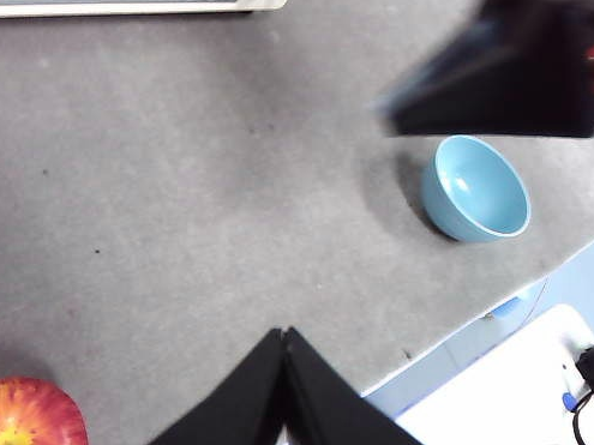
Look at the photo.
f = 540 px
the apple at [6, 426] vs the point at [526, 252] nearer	The apple at [6, 426]
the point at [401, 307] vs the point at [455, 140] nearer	The point at [401, 307]
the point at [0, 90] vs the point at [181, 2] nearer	The point at [0, 90]
